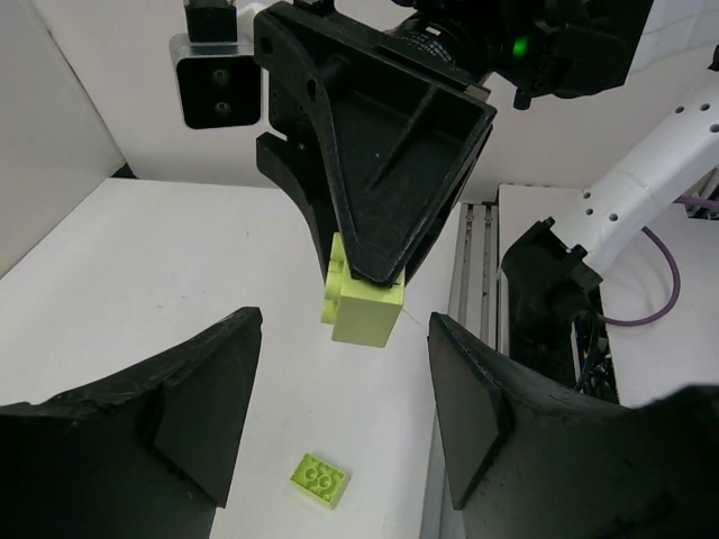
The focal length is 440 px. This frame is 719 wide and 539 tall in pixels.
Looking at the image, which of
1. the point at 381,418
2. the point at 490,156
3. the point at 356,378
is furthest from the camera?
the point at 490,156

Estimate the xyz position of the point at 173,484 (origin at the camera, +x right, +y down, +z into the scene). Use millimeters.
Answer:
(-37, 42, 87)

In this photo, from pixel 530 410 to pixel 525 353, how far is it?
0.480 meters

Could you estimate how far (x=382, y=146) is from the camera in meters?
0.161

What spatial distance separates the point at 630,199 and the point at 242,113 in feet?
1.124

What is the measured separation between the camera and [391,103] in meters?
0.171

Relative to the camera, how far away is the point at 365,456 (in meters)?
0.454

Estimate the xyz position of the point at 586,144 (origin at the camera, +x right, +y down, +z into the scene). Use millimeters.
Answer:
(342, -194, 657)

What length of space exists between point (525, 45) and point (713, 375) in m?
0.454

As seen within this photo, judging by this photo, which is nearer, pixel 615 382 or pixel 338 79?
pixel 338 79

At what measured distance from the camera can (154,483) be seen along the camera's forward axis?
0.259ft

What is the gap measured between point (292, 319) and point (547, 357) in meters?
0.318

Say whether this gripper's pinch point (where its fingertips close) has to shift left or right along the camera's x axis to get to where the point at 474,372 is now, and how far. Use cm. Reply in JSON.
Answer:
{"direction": "right", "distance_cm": 3.0}

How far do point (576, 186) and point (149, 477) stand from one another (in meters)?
0.768

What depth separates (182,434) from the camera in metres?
0.090

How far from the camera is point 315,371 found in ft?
1.735

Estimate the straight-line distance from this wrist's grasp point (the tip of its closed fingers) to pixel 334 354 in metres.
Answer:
0.403

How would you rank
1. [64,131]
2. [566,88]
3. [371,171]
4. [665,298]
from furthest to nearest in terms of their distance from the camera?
[64,131]
[665,298]
[566,88]
[371,171]

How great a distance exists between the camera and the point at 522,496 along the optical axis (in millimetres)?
67

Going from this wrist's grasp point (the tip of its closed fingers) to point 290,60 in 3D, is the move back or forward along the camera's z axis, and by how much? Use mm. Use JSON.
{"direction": "forward", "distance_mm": 21}

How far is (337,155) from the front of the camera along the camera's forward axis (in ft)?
0.504

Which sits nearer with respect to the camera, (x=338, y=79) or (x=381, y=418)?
(x=338, y=79)

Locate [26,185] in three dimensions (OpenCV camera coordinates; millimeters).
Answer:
(-547, -144, 716)

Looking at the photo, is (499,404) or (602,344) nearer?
(499,404)

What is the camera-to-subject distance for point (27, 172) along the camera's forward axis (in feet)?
2.339

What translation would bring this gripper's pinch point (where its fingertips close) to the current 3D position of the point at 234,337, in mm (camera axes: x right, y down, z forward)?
(-30, 1, -24)

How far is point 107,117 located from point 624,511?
0.984 metres
